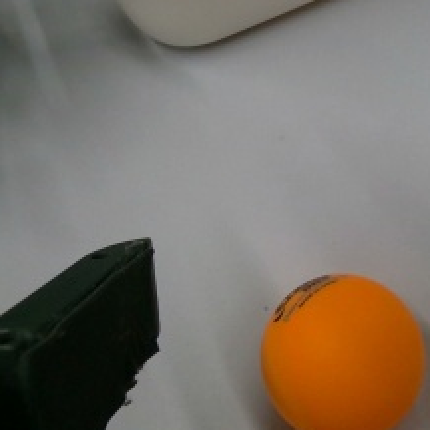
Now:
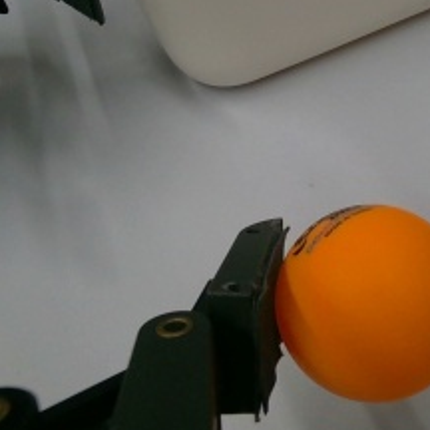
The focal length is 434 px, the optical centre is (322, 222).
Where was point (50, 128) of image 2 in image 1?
[1, 97]
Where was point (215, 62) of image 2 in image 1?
[176, 18]
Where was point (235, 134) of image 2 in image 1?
[201, 95]
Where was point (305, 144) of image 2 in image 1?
[275, 101]
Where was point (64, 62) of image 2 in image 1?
[17, 30]
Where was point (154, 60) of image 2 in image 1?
[114, 25]
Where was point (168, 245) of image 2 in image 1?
[129, 210]
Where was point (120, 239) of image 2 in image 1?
[77, 206]
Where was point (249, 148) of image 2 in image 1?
[216, 108]
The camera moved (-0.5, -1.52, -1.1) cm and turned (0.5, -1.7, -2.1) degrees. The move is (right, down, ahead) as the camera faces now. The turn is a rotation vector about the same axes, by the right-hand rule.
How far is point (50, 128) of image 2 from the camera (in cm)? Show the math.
Match in image 1: (1, 97)
Lens distortion: small
With the camera's turn undone = (1, 97) rotated by (-0.5, 1.7, 2.1) degrees = (26, 92)
Parallax in y = 92 - 128 = -36 px
Pixels from centre = 92 - 222 = -130 px
Depth = (focal length * move down - pixels from centre * move ahead) / parallax = (434 * (-1.52) - (-130) * (-1.1)) / (-36) = (-659.68 - 143) / (-36) = -802.68 / (-36) = 22.3 cm
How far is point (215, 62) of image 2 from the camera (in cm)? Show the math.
Match in image 1: (176, 18)
Lens distortion: small
With the camera's turn undone = (176, 18) rotated by (-0.5, 1.7, 2.1) degrees = (198, 20)
Parallax in y = 20 - 62 = -42 px
Pixels from centre = 20 - 222 = -202 px
Depth = (focal length * move down - pixels from centre * move ahead) / parallax = (434 * (-1.52) - (-202) * (-1.1)) / (-42) = (-659.68 - 222.2) / (-42) = -881.88 / (-42) = 21.0 cm
